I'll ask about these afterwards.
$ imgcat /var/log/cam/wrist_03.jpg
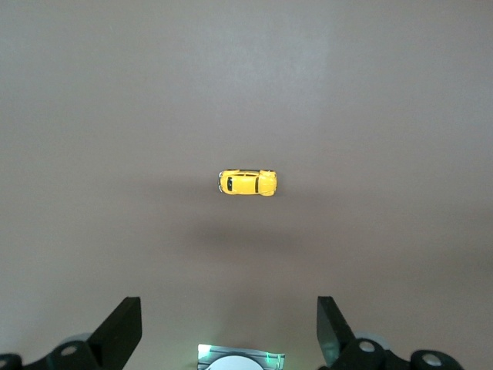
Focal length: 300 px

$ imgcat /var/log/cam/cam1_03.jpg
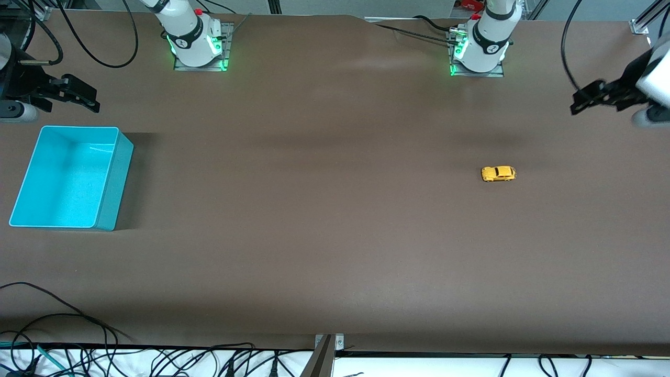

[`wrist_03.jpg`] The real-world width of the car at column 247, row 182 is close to 4cm.
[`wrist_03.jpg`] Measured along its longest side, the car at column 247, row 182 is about 11cm.
